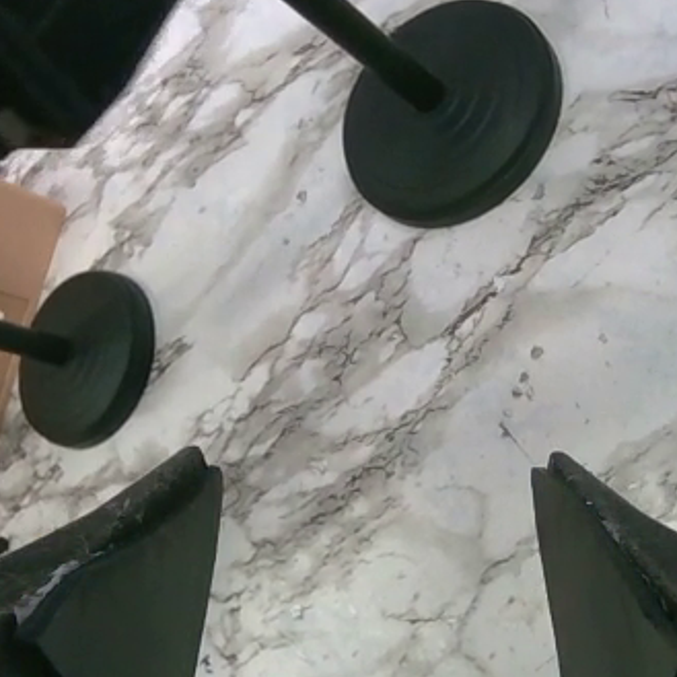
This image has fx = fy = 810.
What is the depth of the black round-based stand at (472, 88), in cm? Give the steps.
Actual size ≈ 10.8 cm
Opposite edges: (380, 208), (528, 18)
Apparent size = √((528 − 380)² + (208 − 18)²) = 241 px
Depth = focal length × actual size ÷ apparent size = 810 × 10.8 ÷ 241 = 36.3 cm
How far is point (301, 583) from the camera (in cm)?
38.0
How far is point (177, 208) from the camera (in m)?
0.485
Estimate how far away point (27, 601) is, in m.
0.082
